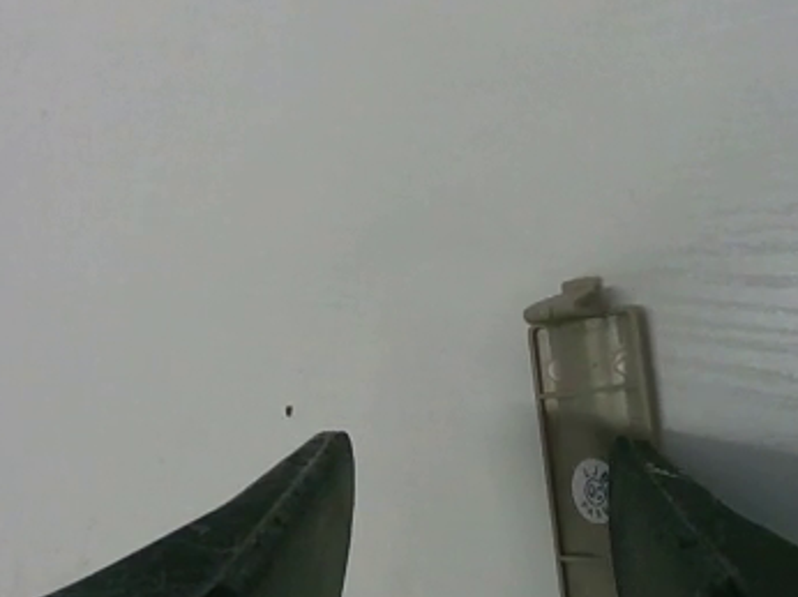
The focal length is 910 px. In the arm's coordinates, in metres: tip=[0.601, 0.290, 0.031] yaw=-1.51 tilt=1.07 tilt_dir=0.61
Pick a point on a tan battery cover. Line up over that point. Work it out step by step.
Tan battery cover: pixel (589, 462)
Where the gripper would land: (542, 447)
Error right in the image ~ 0.010 m
Error up in the image ~ -0.002 m
Image right, in the arm's axes = (cos(yaw), sin(yaw)) = (cos(-1.51), sin(-1.51)) = (0.061, -0.998)
Image up, in the arm's axes = (-sin(yaw), cos(yaw)) = (0.998, 0.061)
Move = error right * image right + error up * image up = 0.010 * (0.061, -0.998) + (-0.002) * (0.998, 0.061) = (-0.001, -0.010) m
Goal = tip + move = (0.601, 0.290) + (-0.001, -0.010) = (0.600, 0.280) m
Distance to move = sqrt((-0.001)**2 + (-0.010)**2) = 0.010 m
Lined up already (within 0.02 m)? 0.010 < 0.02, so yes
